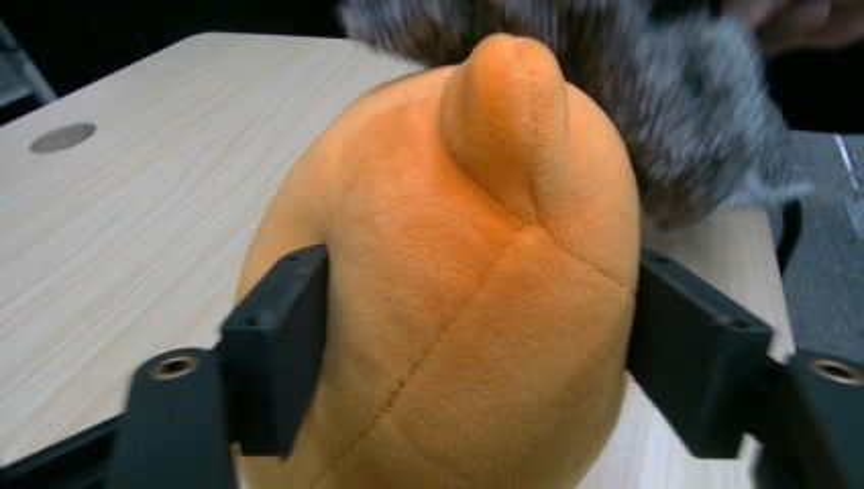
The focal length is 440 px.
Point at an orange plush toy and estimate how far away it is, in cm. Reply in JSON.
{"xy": [459, 296], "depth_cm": 7.4}
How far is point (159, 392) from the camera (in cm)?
5.6
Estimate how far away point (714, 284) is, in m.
0.206
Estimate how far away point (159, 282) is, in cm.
23.7
